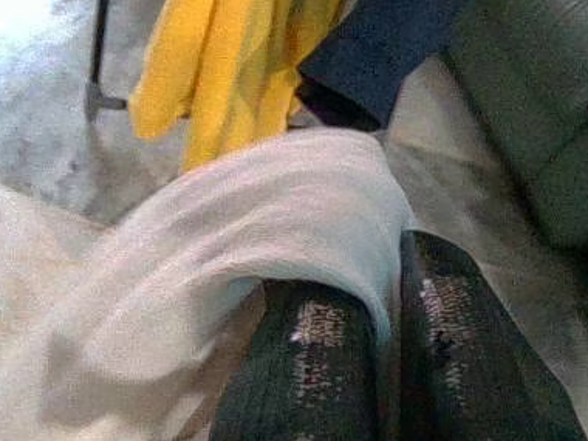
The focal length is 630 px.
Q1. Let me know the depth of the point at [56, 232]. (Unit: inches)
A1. 32.8 in

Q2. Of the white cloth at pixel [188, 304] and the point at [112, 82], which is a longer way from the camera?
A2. The point at [112, 82]

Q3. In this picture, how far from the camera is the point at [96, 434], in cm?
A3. 11.6 cm

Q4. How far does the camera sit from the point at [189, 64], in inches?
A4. 17.4 in

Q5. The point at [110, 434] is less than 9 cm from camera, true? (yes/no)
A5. No

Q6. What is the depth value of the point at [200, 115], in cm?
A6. 46.3 cm

